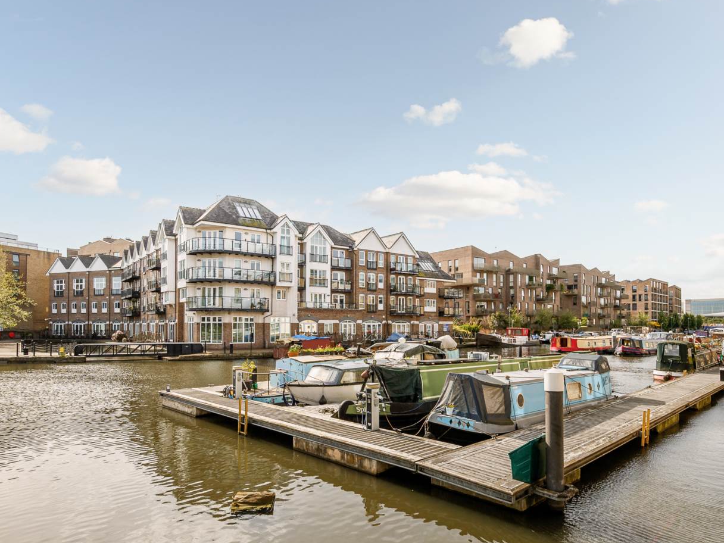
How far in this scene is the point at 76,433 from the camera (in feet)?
52.3

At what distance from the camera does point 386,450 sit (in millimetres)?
11747

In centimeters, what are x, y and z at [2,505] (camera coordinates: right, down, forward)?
(-720, 470, 994)

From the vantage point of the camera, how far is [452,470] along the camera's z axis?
10.2 meters

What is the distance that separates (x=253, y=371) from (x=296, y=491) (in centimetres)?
1084

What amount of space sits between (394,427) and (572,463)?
610cm

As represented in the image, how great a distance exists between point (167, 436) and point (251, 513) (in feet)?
24.8

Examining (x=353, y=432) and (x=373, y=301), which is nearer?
(x=353, y=432)

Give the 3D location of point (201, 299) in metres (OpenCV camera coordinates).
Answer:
(-15.62, 2.85, 49.04)

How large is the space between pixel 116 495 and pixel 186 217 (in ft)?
143

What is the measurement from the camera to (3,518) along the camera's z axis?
30.4 ft

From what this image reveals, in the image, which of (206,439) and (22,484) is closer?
(22,484)

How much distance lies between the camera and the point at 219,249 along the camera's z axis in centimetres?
4996

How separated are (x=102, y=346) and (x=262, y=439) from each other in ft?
122

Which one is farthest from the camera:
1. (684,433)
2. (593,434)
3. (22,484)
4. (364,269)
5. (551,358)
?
(364,269)

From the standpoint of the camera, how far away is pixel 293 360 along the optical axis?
22923 millimetres

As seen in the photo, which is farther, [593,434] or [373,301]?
[373,301]

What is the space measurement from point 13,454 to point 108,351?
34536mm

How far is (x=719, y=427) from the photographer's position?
17010 millimetres

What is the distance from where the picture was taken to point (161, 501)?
1012 centimetres

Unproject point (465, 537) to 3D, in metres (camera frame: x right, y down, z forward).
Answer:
(1.76, 4.56, 8.30)

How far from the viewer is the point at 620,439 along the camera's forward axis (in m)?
13.0

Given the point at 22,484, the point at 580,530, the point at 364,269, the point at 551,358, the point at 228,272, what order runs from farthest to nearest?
1. the point at 364,269
2. the point at 228,272
3. the point at 551,358
4. the point at 22,484
5. the point at 580,530
